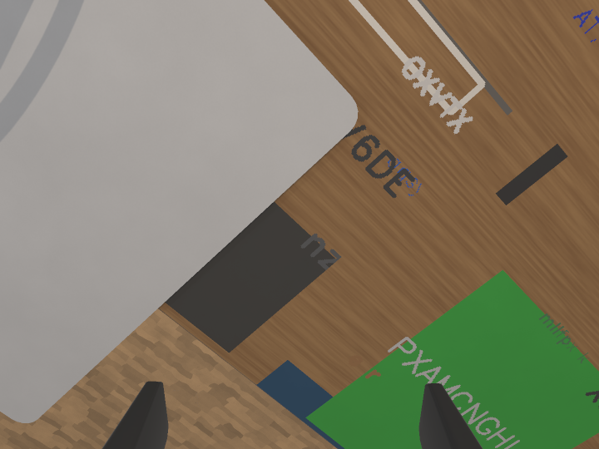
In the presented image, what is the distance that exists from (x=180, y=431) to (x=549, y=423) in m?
1.365

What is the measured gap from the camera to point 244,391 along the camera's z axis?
144.5cm

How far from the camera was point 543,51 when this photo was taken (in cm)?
25.1

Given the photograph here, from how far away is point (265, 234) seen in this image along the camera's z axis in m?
0.293

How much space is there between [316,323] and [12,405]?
217 mm

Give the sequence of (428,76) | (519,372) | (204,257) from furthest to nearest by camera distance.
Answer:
(519,372) → (204,257) → (428,76)

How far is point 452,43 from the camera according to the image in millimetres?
250

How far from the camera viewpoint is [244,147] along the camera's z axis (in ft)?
0.885

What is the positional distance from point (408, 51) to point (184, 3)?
4.41 inches

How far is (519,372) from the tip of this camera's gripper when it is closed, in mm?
277

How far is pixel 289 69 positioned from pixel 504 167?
12.8 cm

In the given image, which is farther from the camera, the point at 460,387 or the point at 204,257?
the point at 460,387

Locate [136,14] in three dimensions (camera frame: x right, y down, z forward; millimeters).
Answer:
(-80, -102, 244)

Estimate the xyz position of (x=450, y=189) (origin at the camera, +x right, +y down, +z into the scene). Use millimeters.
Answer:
(84, -19, 280)

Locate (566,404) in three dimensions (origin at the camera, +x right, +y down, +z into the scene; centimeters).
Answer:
(18.0, 12.2, 33.9)

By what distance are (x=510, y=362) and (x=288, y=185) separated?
187mm

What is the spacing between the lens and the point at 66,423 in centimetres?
150.3

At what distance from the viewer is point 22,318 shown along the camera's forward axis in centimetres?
31.5

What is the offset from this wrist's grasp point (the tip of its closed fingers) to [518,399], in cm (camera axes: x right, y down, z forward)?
(14.9, 8.1, 23.7)

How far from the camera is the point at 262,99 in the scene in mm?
259

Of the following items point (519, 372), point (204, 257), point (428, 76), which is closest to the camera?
point (428, 76)

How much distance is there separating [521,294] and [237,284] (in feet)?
0.567

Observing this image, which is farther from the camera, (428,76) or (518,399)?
(518,399)

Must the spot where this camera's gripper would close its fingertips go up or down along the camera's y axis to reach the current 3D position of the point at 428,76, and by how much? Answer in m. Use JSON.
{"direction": "up", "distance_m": 0.112}

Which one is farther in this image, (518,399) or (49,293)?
(518,399)

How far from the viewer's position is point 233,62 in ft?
0.829

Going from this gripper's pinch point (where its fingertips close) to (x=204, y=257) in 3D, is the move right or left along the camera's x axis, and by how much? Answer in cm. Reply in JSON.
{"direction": "left", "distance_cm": 5.5}
